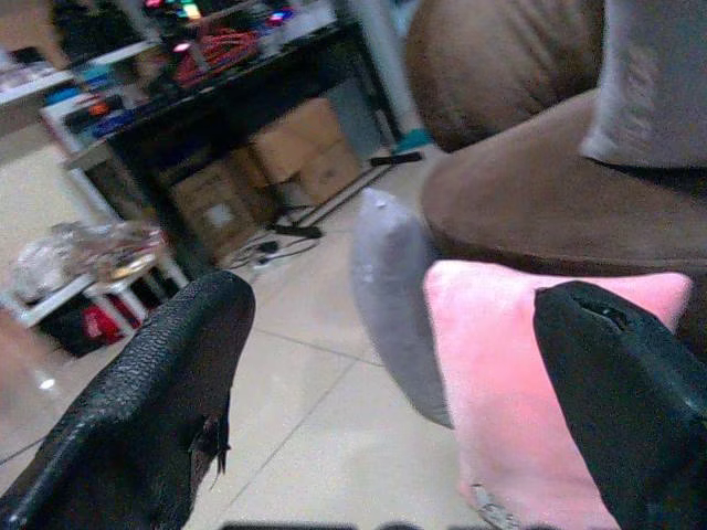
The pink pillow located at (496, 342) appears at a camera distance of 19 in.
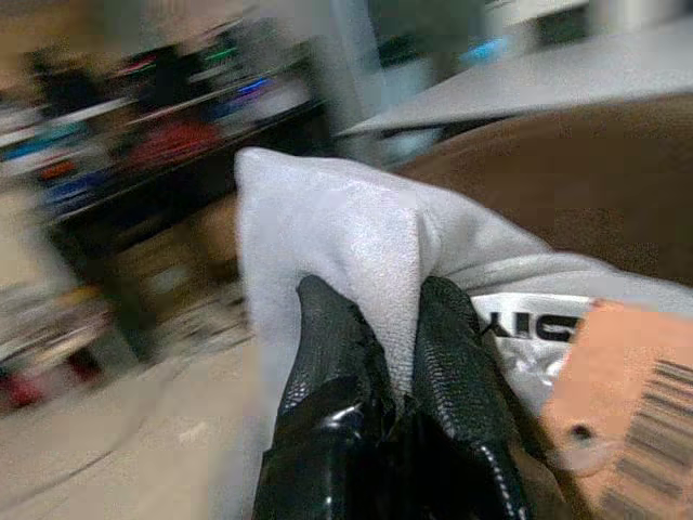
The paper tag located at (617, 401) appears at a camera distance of 3 in.
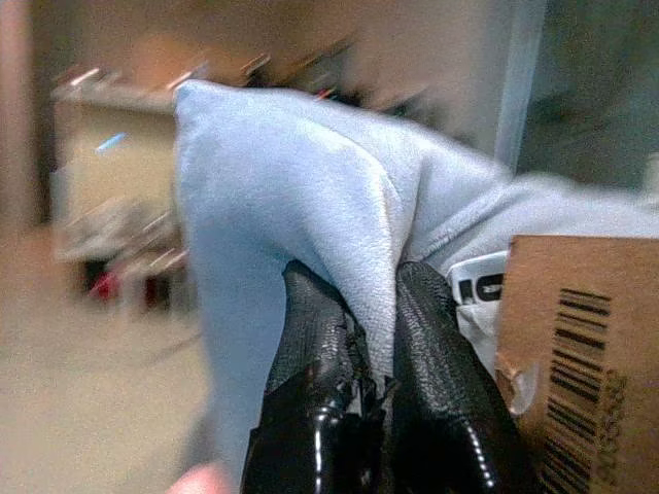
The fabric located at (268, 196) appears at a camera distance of 4 in.
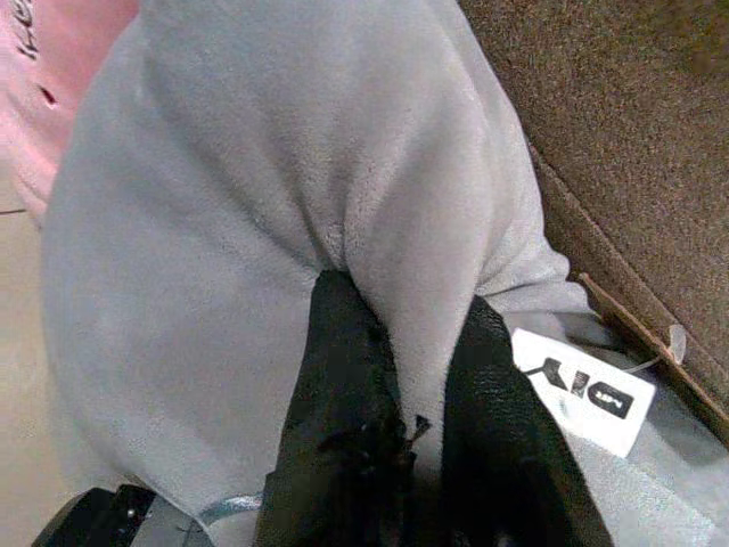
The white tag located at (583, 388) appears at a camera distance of 4 in.
